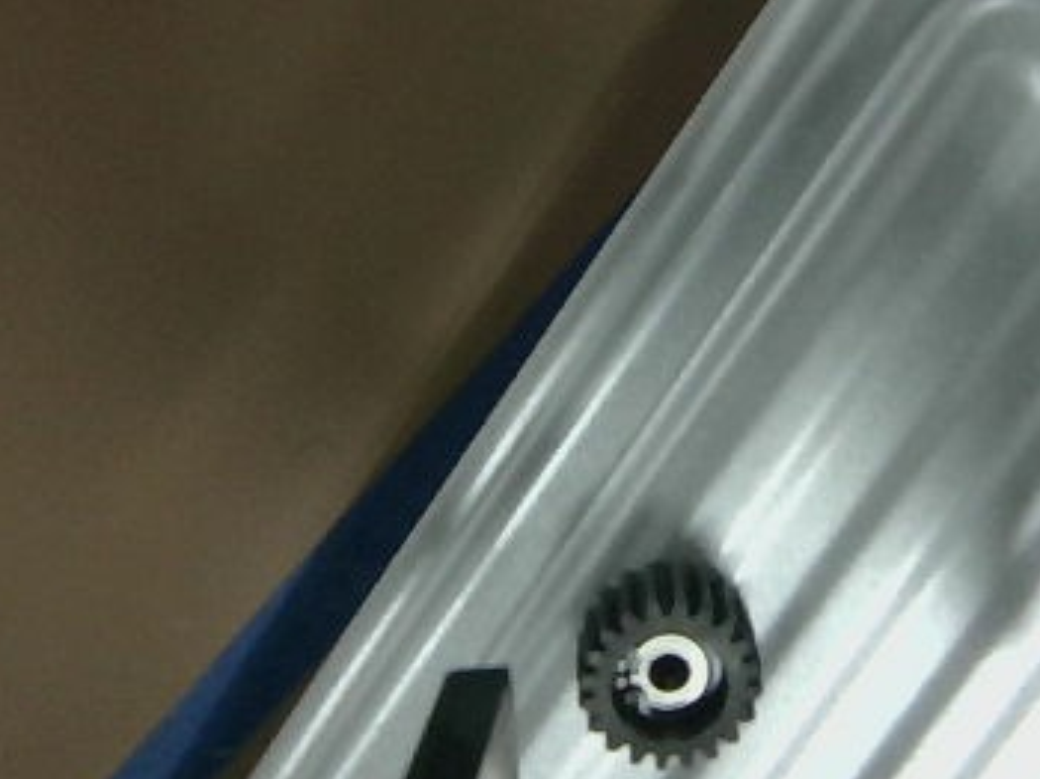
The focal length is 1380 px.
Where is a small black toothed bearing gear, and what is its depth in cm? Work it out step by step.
Location: (667, 643)
Opposite edges: (638, 571), (693, 756)
Size in the image = √((693 − 638)² + (756 − 571)²) = 193 px
Actual size ≈ 2.2 cm
Distance = focal length × actual size ÷ size in the image = 1380 × 2.2 ÷ 193 = 15.7 cm
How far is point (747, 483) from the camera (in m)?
0.168
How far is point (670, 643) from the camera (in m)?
0.160
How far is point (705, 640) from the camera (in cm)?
15.8
